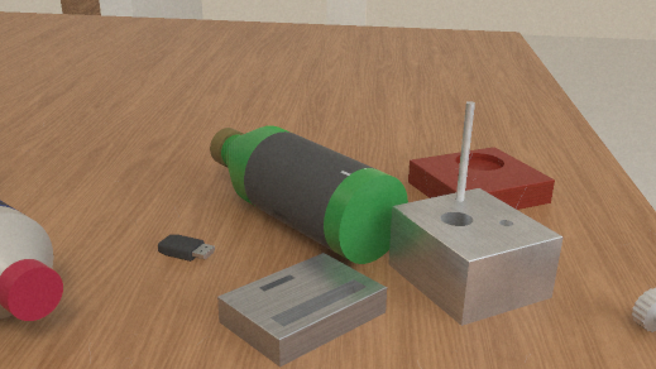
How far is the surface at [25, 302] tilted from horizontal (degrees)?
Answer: roughly 90 deg
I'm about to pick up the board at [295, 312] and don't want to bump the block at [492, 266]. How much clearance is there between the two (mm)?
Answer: roughly 32 mm
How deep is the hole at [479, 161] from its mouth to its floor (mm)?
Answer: roughly 6 mm
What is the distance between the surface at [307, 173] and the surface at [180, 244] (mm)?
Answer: roughly 96 mm
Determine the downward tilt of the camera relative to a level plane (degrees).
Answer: roughly 23 deg
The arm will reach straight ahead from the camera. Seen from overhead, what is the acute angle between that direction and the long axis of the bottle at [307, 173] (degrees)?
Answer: roughly 40 deg
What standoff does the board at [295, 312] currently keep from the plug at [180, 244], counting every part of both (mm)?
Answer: roughly 63 mm
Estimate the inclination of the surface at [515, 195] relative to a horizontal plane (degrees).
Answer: roughly 90 deg
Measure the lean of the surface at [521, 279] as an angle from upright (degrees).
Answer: roughly 0 deg
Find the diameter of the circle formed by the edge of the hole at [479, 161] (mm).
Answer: roughly 40 mm
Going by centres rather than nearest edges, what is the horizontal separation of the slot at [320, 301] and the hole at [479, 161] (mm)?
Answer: roughly 250 mm
